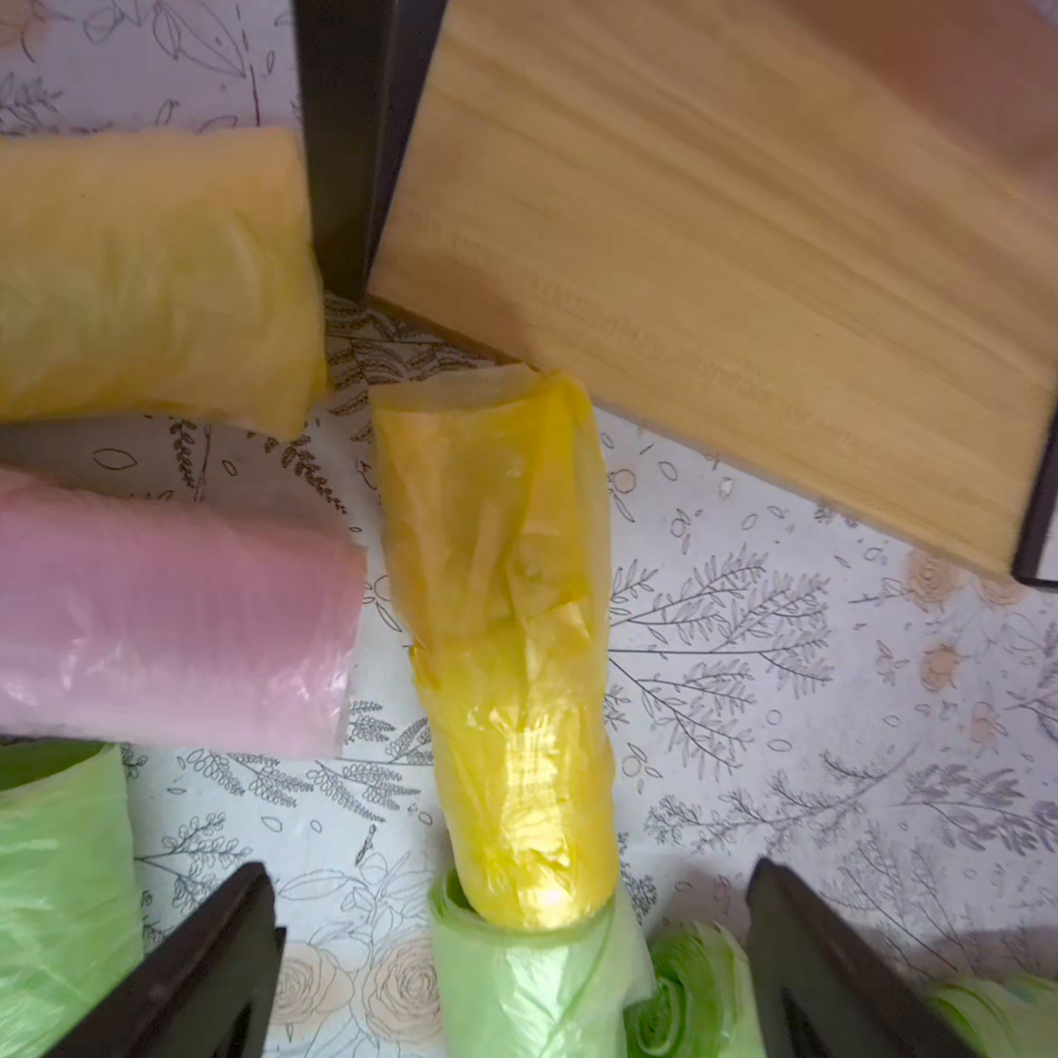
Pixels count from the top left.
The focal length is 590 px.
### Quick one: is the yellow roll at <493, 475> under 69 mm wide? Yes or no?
yes

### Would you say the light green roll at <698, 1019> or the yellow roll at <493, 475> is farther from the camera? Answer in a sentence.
The light green roll, it's more distant.

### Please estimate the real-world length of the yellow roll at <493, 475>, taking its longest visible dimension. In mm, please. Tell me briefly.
Probably 137 mm.

